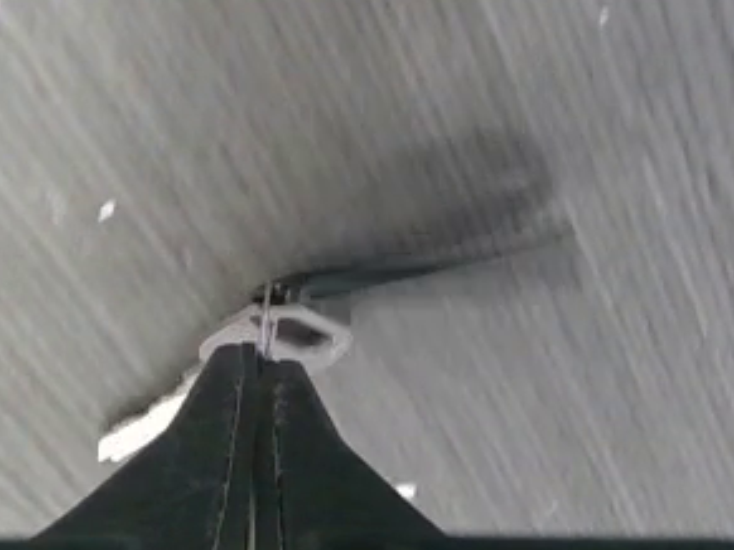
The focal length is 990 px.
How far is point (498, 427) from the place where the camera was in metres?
0.184

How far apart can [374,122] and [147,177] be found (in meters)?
0.035

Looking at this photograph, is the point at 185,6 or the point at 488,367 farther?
the point at 488,367

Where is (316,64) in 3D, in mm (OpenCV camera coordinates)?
(-7, -30, 140)

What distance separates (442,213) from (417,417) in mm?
43

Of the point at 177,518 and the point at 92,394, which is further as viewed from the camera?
the point at 92,394

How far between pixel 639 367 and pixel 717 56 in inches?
2.27

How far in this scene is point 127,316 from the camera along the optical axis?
0.528ft

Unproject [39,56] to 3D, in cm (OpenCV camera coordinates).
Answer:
(-4.6, -3.1, 13.4)

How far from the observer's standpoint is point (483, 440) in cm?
18.5

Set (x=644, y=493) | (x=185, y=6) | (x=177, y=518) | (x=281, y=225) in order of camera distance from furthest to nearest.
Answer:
1. (x=644, y=493)
2. (x=281, y=225)
3. (x=185, y=6)
4. (x=177, y=518)

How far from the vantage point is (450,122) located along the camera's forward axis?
0.147m

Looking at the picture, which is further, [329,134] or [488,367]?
[488,367]

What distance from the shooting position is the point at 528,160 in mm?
152

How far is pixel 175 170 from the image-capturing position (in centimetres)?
14.7

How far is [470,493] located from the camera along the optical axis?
0.633ft

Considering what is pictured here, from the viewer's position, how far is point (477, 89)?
145 mm

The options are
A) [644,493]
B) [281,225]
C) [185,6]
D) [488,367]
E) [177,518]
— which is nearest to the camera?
[177,518]

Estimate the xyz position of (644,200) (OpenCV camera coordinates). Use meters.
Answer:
(0.043, -0.012, 0.159)

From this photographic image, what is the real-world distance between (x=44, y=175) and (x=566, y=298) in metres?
0.087

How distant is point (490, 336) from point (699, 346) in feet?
0.122

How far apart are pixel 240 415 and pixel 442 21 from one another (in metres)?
0.063

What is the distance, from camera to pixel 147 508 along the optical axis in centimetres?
8.4
